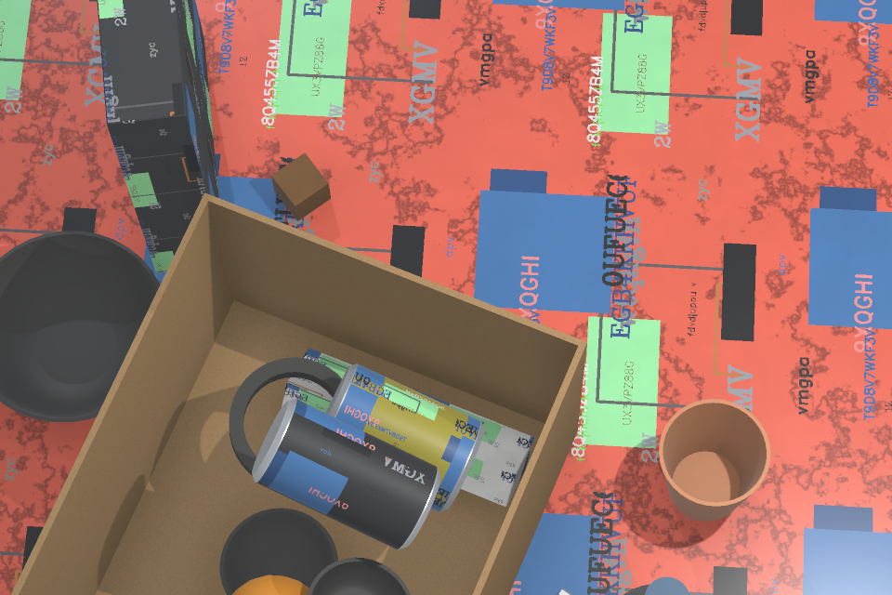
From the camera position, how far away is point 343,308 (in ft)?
6.858

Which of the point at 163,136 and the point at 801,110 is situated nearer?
the point at 163,136

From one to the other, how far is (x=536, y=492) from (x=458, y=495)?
139mm

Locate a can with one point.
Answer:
(347, 474)

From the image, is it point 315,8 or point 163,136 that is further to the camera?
point 315,8

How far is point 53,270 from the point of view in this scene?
2180 mm

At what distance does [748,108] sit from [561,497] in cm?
36.6

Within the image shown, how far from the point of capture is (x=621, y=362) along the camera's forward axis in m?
2.171

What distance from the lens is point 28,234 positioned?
2215 millimetres

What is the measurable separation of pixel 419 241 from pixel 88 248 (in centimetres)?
26.6

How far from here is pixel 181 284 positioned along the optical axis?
6.573 feet

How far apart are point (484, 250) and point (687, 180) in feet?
0.577

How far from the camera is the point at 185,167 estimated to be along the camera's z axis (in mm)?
2004

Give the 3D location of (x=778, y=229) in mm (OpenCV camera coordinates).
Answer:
(269, -55, 2207)

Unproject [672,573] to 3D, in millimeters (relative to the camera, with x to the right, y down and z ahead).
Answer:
(175, 213, 2113)

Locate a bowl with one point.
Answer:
[68,322]

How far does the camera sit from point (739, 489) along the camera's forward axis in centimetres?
213.1

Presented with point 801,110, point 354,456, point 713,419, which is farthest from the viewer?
point 801,110

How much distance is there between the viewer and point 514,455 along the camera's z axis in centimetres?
209.7
